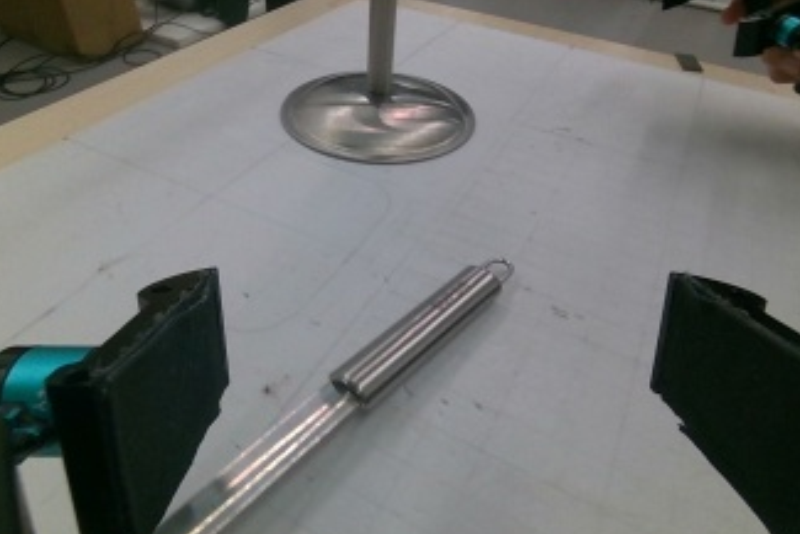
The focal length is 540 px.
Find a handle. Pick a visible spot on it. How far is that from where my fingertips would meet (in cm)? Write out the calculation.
Where the fingertips would meet: pixel (432, 306), depth ≈ 11.4 cm
Handle: pixel (419, 328), depth ≈ 23.9 cm
Forward = object depth − fingertip depth = 23.9 − 11.4 = 12.5 cm
Right of the fingertips ≈ 0.5 cm
Down from the fingertips ≈ 1.8 cm
Distance = √(forward² + right² + down²) = √(12.5² + 0.5² + 1.8²) = 12.6 cm
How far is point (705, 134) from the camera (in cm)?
42.4
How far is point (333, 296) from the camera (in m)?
0.269
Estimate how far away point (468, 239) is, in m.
0.308
